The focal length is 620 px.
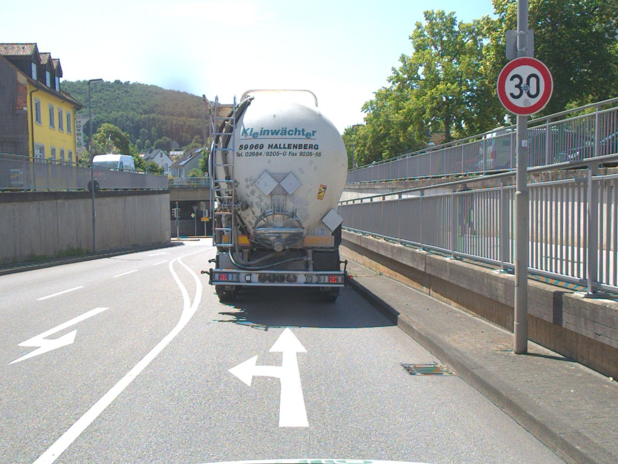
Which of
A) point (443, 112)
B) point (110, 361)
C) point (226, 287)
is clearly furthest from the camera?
point (443, 112)

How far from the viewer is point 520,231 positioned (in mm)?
8171

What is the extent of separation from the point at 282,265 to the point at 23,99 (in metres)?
39.6

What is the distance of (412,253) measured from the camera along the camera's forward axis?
13834mm

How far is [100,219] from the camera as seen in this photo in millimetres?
33220

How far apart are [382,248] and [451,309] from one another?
24.0 feet

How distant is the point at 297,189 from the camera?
1040cm

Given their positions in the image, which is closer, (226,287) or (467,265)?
(467,265)

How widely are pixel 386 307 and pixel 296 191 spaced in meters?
2.69

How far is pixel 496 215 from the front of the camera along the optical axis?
9.02 metres

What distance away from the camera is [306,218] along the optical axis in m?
10.7

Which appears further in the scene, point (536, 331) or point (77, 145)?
point (77, 145)

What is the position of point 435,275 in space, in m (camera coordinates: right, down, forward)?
(2.47, 0.81, 12.31)

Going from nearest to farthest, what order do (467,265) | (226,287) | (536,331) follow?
(536,331) → (467,265) → (226,287)

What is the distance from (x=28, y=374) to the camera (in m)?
6.40

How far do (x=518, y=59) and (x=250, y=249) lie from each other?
19.1ft

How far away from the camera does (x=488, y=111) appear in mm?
33221

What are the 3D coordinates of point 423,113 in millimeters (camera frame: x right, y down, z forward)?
(6390, -6296, 35126)

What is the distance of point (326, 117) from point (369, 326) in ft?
11.5

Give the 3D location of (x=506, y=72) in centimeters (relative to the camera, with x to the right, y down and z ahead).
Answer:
(211, -162, 672)

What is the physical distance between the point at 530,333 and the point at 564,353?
3.01 feet

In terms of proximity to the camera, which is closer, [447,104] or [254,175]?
[254,175]

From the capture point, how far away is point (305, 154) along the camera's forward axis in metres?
10.5
